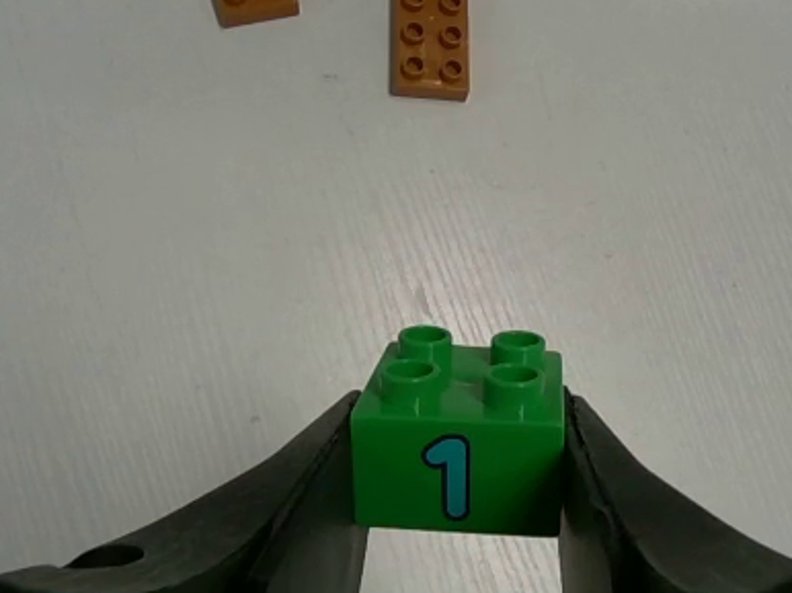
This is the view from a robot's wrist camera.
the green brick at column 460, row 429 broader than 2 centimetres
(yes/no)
Yes
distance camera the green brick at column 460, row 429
11.9 centimetres
